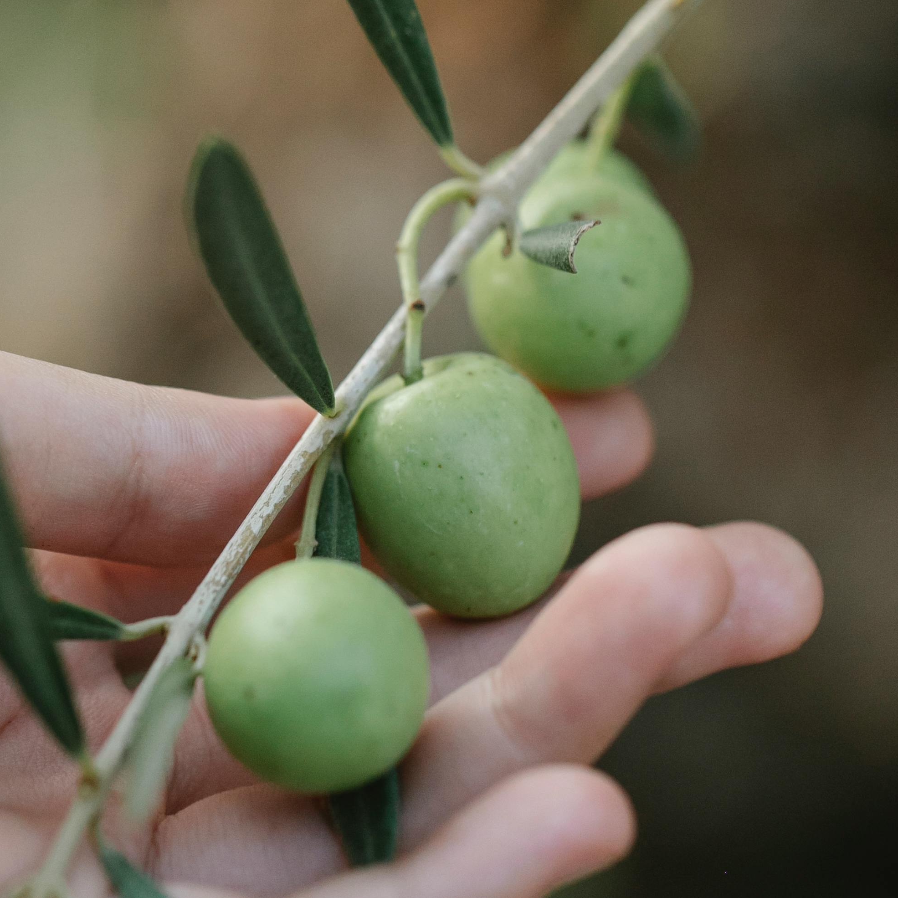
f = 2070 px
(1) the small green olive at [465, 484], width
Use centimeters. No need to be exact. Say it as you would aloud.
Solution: two centimetres
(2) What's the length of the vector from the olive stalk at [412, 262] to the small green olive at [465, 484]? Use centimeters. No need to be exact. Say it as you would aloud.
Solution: two centimetres
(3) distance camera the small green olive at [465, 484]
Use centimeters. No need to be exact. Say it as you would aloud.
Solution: nineteen centimetres
